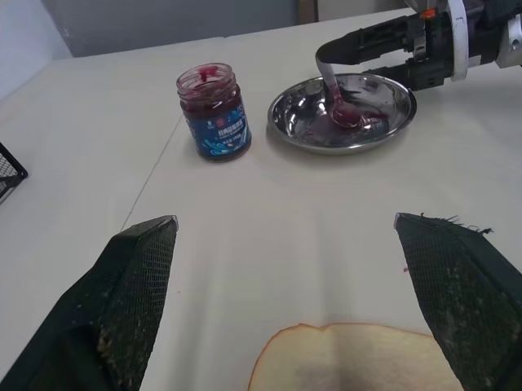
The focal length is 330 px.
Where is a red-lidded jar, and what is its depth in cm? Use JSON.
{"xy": [209, 91], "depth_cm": 27.2}
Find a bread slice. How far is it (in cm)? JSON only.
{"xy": [339, 356], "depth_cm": 16.6}
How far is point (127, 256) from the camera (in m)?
0.069
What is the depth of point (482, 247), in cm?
6.8
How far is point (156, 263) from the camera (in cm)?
8.2
